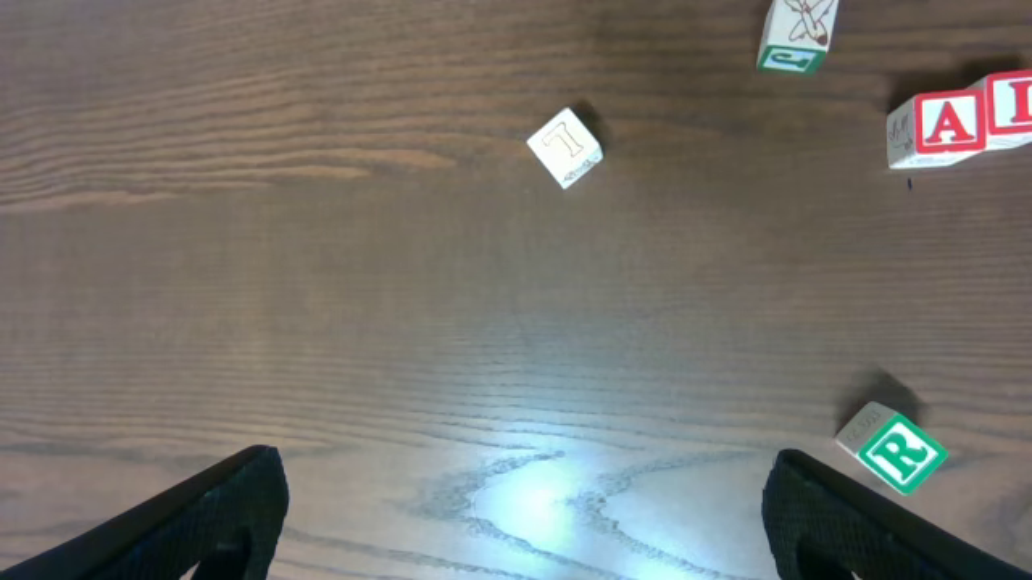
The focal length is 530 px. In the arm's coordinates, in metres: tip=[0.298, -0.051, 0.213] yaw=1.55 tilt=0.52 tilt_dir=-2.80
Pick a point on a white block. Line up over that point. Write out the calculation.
White block: pixel (937, 126)
Going straight down, the gripper lands at: (592, 358)
Gap right in the picture: about 0.166 m
Gap up in the picture: about 0.117 m
Picture right, in the arm's axes = (cos(yaw), sin(yaw)) = (cos(1.55), sin(1.55)) = (0.021, 1.000)
Picture up, in the arm's axes = (-sin(yaw), cos(yaw)) = (-1.000, 0.021)
Move = gap right * picture right + gap up * picture up = 0.166 * (0.021, 1.000) + 0.117 * (-1.000, 0.021) = (-0.114, 0.168) m
Target = tip + move = (0.298, -0.051) + (-0.114, 0.168) = (0.184, 0.117) m
Length of the move = sqrt((-0.114)^2 + 0.168^2) = 0.203 m
Lined up before the move (within 0.02 m)? 0.203 >= 0.02, so no
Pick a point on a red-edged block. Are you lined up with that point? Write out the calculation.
Red-edged block: pixel (1005, 86)
Going straight down, the gripper lands at: (592, 358)
Gap right in the picture: about 0.194 m
Gap up in the picture: about 0.135 m
Picture right, in the arm's axes = (cos(yaw), sin(yaw)) = (cos(1.55), sin(1.55)) = (0.021, 1.000)
Picture up, in the arm's axes = (-sin(yaw), cos(yaw)) = (-1.000, 0.021)
Move = gap right * picture right + gap up * picture up = 0.194 * (0.021, 1.000) + 0.135 * (-1.000, 0.021) = (-0.131, 0.197) m
Target = tip + move = (0.298, -0.051) + (-0.131, 0.197) = (0.167, 0.146) m
Length of the move = sqrt((-0.131)^2 + 0.197^2) = 0.237 m
Lined up (within 0.02 m)? 0.237 >= 0.02, so no
